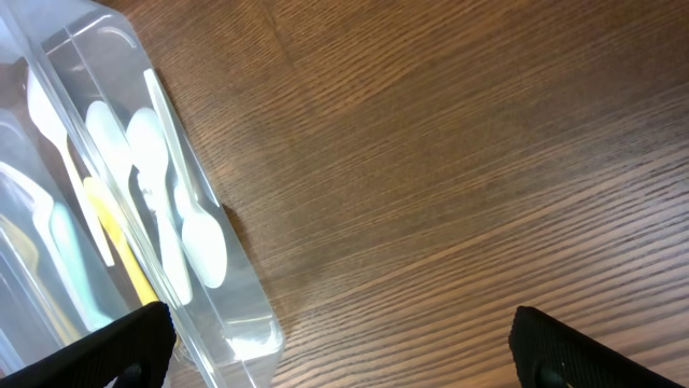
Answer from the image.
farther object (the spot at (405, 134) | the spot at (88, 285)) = The spot at (88, 285)
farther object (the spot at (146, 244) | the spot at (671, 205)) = The spot at (146, 244)
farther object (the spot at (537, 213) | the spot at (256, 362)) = The spot at (256, 362)
